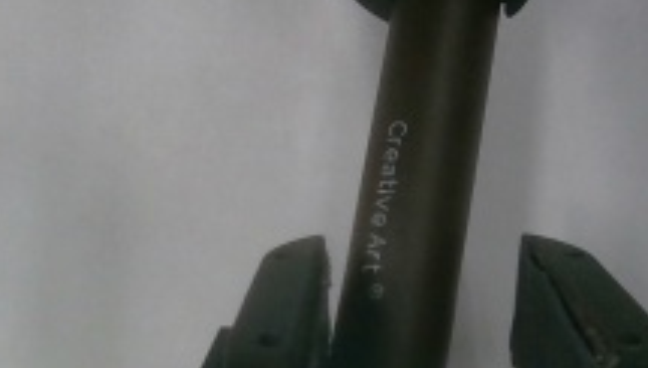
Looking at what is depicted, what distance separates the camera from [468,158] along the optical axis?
0.106m

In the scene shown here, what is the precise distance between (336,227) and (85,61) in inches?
3.60

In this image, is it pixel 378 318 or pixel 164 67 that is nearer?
pixel 378 318

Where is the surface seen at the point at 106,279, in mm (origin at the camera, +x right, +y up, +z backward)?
(-55, -24, -167)

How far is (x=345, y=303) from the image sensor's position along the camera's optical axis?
9.1cm

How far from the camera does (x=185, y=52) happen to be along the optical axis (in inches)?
7.07

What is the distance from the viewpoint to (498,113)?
14.5 centimetres

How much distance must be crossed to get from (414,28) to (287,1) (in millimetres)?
70

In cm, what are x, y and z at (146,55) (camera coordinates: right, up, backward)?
(-4.8, 3.4, -18.4)

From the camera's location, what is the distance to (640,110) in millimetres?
134

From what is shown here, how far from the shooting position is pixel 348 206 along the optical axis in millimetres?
151

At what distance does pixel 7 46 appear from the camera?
0.203 m

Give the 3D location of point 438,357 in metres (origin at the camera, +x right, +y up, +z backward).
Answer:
(0.018, -0.027, -0.099)

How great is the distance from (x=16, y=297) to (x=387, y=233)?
4.71 inches

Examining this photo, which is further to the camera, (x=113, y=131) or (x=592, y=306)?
(x=113, y=131)

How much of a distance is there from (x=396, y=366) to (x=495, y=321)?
0.044m

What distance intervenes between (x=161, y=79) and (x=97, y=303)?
61mm

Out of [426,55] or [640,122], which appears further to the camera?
[640,122]

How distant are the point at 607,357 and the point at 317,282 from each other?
0.038m

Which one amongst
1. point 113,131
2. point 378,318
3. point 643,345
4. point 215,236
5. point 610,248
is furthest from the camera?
point 113,131

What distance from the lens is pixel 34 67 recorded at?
0.197 m

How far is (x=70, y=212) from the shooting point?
0.581ft

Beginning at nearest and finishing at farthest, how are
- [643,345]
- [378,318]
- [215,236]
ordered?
[643,345] → [378,318] → [215,236]
